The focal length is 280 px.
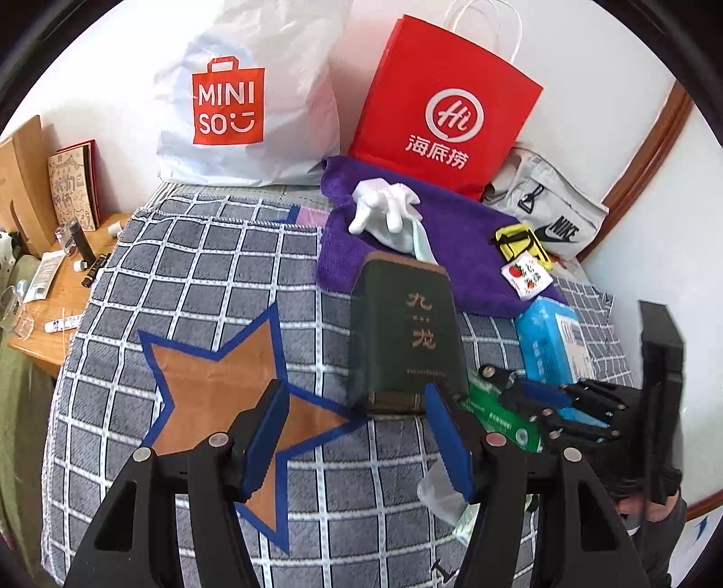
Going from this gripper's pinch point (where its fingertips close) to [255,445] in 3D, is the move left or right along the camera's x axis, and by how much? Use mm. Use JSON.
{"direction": "left", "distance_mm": 31}

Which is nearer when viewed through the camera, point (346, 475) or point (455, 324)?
point (346, 475)

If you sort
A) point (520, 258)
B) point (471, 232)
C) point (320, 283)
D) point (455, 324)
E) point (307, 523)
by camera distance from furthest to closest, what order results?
point (471, 232)
point (520, 258)
point (320, 283)
point (455, 324)
point (307, 523)

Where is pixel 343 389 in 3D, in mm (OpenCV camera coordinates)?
(-11, 61, 219)

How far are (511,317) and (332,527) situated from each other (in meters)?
0.31

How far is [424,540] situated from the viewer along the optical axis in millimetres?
163

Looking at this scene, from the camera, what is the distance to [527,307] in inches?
11.86

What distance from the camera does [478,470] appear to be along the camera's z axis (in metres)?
0.07

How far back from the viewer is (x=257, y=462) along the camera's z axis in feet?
0.24

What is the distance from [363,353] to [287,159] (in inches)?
9.79

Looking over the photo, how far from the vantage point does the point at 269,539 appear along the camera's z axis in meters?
0.14

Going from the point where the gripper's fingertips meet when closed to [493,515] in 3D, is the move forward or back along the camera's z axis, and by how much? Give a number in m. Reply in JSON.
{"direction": "back", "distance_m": 0.084}

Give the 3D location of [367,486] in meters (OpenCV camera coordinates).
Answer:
(0.008, 0.129, 0.181)

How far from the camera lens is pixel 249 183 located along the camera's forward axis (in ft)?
1.00

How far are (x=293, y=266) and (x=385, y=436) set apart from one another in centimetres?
18.1

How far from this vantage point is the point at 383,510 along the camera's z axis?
172mm

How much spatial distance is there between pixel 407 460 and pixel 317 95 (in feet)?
1.18

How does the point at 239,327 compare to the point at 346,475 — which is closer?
the point at 346,475

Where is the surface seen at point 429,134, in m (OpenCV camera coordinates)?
(0.101, -0.254, 0.323)

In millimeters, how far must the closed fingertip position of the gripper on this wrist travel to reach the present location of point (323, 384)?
93

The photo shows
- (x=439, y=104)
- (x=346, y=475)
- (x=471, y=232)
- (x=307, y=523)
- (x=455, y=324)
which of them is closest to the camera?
(x=307, y=523)

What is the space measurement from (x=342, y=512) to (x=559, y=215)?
0.58m

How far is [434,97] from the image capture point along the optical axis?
0.27 meters

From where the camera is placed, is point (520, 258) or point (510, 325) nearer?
point (510, 325)

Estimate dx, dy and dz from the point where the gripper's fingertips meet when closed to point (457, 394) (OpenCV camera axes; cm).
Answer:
(7.0, 2.0, 4.7)

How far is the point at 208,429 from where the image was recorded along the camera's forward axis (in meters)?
0.17

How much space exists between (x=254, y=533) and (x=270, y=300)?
19.7 centimetres
